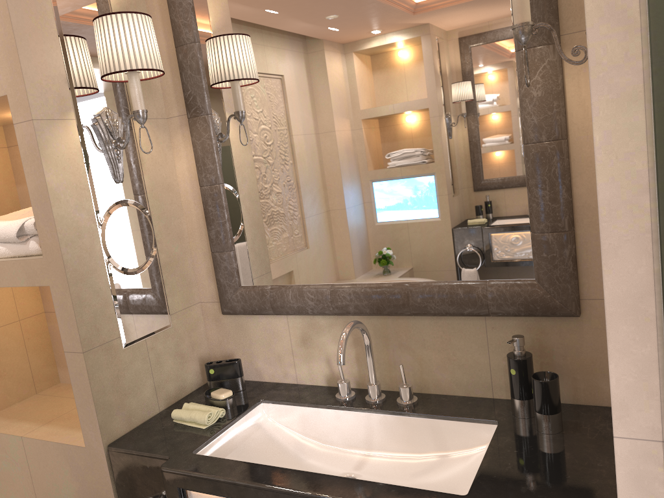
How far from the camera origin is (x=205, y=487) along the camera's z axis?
1.41 metres

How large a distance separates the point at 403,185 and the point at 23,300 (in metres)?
1.53

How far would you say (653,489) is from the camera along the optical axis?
0.74 meters

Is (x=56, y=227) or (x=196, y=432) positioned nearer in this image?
(x=56, y=227)

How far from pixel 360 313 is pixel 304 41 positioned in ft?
2.62

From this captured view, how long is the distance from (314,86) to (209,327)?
92 cm

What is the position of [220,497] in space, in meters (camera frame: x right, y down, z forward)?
(-0.28, 0.62, 1.43)

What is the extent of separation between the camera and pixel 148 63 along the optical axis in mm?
1565

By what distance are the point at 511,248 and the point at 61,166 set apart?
122cm

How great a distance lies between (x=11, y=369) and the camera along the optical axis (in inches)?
83.4

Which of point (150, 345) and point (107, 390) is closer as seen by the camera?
point (107, 390)

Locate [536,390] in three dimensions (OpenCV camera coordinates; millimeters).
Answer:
(486, 337, 1367)

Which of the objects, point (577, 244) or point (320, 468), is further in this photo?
point (320, 468)

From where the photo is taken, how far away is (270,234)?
181 centimetres

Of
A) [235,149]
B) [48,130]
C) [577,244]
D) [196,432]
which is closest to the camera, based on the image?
[577,244]

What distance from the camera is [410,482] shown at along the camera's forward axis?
146 centimetres

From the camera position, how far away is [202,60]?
1791 millimetres

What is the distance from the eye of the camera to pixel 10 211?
2.14 meters

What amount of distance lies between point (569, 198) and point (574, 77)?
282mm

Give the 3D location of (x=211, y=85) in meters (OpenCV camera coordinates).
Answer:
(-0.38, -0.51, 1.80)

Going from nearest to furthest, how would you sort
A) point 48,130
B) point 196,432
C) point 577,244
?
point 577,244 < point 48,130 < point 196,432

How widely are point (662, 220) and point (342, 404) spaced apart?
203 cm

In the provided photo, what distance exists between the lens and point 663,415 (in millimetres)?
715
